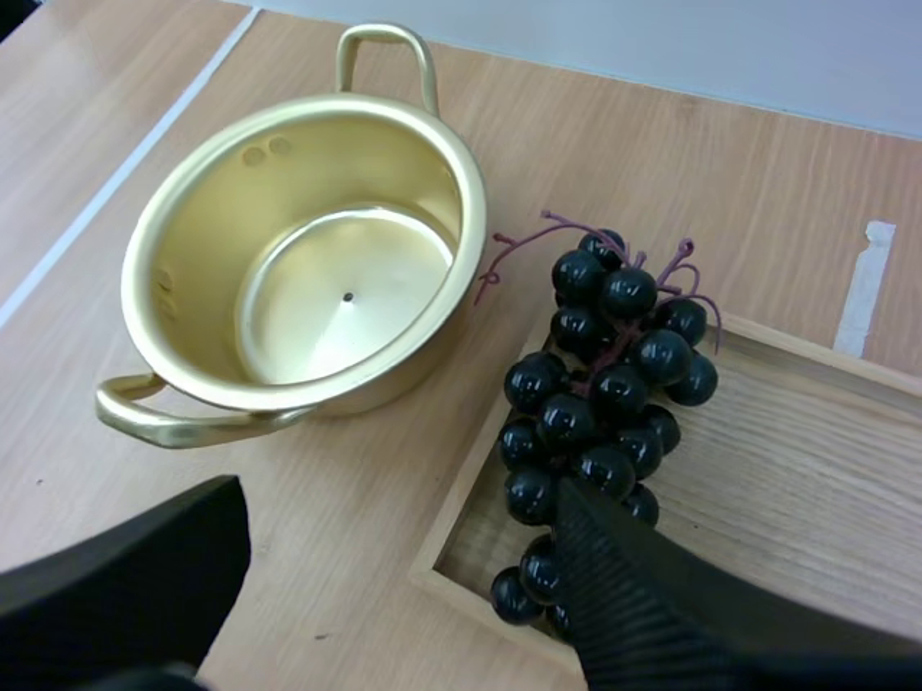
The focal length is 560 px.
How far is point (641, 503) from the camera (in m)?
0.196
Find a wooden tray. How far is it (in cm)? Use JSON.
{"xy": [788, 482], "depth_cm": 22.6}
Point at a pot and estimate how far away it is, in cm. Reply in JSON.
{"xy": [303, 259], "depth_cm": 31.3}
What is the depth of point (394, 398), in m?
0.268
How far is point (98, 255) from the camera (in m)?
0.354
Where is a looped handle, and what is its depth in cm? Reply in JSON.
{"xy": [366, 32], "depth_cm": 26.2}
